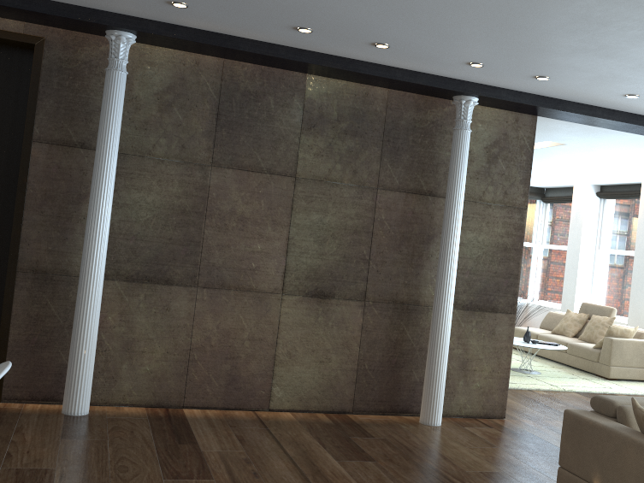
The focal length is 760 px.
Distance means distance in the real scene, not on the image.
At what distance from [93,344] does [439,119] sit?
11.5 feet

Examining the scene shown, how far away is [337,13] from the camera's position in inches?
194

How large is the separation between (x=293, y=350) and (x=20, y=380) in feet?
7.05

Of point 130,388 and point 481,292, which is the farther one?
point 481,292

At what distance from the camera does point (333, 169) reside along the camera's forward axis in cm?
658

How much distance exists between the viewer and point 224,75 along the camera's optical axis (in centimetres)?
629

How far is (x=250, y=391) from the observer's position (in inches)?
254

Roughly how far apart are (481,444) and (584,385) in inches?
156

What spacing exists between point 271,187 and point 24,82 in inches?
83.4

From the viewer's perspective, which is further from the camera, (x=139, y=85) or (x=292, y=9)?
(x=139, y=85)

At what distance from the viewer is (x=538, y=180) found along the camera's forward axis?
45.6 ft

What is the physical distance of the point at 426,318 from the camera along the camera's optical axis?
6.89m

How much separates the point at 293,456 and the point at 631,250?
30.3ft

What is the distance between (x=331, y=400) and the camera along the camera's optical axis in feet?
21.9

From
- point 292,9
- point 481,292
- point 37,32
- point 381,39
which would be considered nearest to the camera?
point 292,9

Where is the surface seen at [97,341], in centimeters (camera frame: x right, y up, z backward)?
(-177, -79, -609)

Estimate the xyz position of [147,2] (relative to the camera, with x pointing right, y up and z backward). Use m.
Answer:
(-1.20, 1.65, -5.23)

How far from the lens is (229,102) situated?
6.31 m

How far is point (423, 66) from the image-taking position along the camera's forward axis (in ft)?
20.0

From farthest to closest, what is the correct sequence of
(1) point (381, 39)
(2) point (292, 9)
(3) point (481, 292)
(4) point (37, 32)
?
(3) point (481, 292), (4) point (37, 32), (1) point (381, 39), (2) point (292, 9)

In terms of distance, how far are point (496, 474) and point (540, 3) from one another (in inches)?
126

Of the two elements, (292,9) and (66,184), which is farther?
(66,184)

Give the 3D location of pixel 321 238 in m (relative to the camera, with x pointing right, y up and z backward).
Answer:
(-0.01, 0.02, -6.57)
